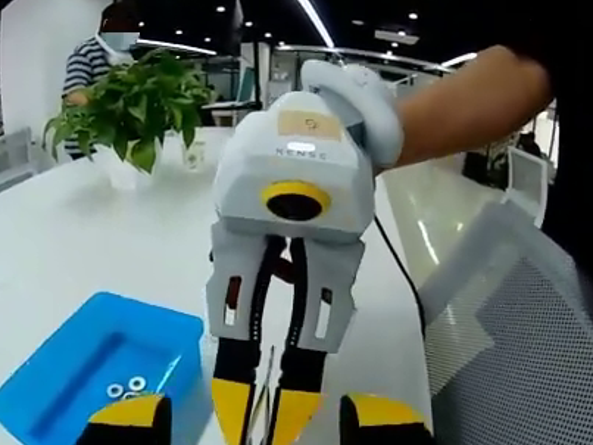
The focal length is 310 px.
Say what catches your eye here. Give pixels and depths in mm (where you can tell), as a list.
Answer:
- tweezers (261, 397)
- mesh chair (542, 373)
- container (71, 388): 192 mm

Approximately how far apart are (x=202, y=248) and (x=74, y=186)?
0.571m

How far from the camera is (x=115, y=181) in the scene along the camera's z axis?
67.8 cm

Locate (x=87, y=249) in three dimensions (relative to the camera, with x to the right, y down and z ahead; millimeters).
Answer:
(-335, 37, 419)

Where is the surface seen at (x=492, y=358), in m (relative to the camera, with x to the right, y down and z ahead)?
(0.212, 0.132, 0.256)

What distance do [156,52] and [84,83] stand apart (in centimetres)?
86.8

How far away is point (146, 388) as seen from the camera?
0.217 metres

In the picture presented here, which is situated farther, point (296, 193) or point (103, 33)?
point (103, 33)

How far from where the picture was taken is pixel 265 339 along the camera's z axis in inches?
11.70

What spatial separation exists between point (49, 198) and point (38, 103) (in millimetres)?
2586

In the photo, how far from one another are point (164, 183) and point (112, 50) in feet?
3.376

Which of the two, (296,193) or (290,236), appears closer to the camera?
(296,193)

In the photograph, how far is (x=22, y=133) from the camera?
5.568ft

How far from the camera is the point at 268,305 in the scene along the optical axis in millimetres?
348

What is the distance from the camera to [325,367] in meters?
0.270

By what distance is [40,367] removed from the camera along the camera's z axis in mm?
168

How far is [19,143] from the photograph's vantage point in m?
1.701

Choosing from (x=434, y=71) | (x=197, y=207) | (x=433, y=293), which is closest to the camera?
(x=433, y=293)
